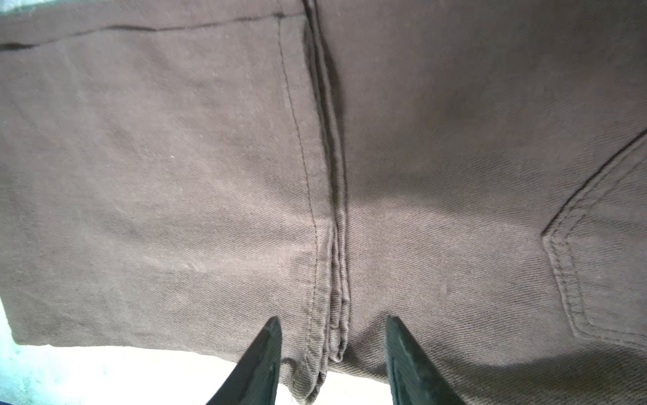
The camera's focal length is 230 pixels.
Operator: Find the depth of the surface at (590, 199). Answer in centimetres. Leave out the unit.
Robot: 12.2
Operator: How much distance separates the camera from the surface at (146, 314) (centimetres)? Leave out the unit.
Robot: 20.8
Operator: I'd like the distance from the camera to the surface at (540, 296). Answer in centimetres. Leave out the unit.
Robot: 13.8
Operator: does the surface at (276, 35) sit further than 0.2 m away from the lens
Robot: Nope.
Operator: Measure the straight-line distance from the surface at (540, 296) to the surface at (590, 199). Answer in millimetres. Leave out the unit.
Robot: 59
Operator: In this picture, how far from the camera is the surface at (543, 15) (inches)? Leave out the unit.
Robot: 4.3
